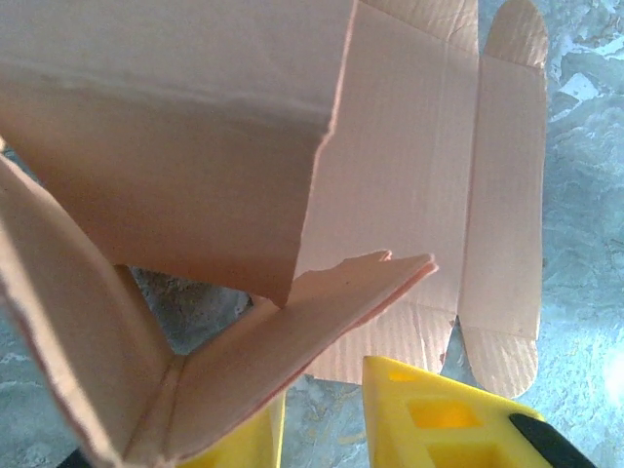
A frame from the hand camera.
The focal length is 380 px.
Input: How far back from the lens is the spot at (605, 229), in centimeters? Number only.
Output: 22.4
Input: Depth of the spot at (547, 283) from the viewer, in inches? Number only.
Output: 7.8
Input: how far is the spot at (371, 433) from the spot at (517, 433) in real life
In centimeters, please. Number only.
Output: 3.0
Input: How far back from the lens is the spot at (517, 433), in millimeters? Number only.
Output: 57
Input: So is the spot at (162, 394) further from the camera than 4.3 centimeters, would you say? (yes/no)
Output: Yes
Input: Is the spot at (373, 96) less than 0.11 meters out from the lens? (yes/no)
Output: No
